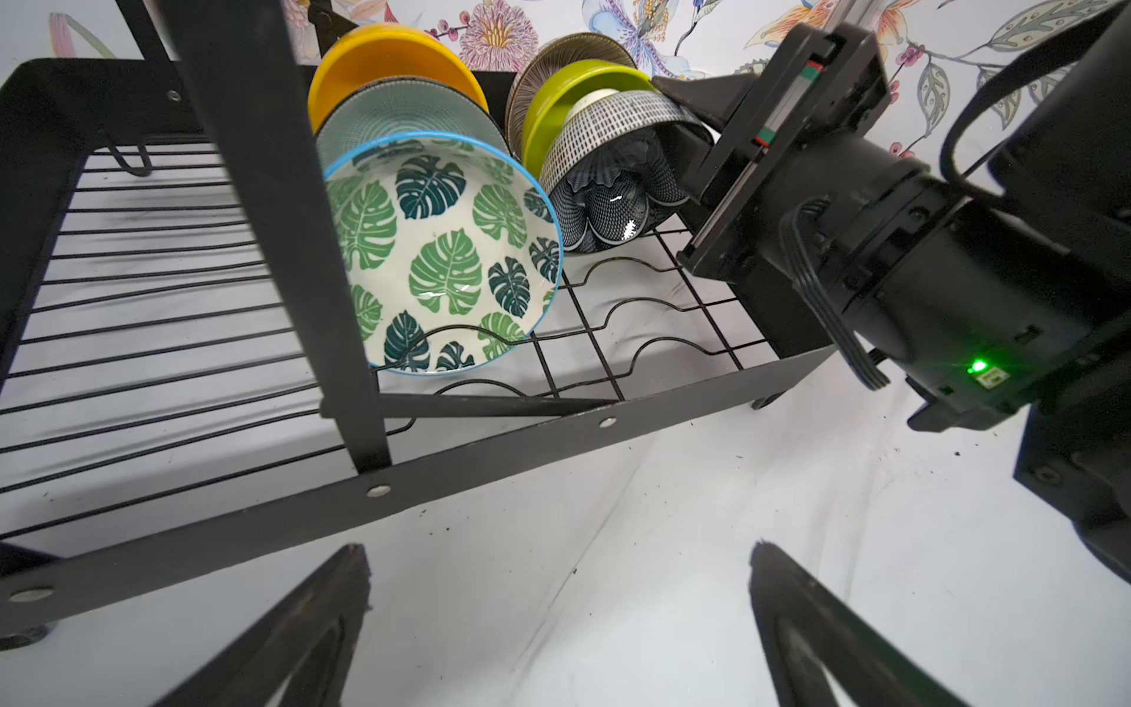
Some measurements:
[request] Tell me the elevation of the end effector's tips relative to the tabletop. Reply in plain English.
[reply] The drop is 11.3 cm.
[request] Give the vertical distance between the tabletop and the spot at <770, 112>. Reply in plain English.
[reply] It's 15.4 cm up.
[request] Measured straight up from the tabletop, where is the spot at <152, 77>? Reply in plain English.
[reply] It's 6.1 cm up.
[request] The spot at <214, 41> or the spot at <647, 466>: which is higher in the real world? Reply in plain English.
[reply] The spot at <214, 41> is higher.
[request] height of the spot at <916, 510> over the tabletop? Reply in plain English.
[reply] Its height is 0.0 cm.
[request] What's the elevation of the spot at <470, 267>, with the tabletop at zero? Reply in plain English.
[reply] It's 3.8 cm up.
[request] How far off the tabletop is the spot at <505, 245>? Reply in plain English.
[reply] It's 5.5 cm up.
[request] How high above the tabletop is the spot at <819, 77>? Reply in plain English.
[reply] It's 16.9 cm up.
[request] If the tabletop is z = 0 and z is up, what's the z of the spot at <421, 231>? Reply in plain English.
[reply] It's 6.0 cm up.
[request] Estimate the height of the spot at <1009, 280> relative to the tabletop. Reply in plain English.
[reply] Its height is 15.6 cm.
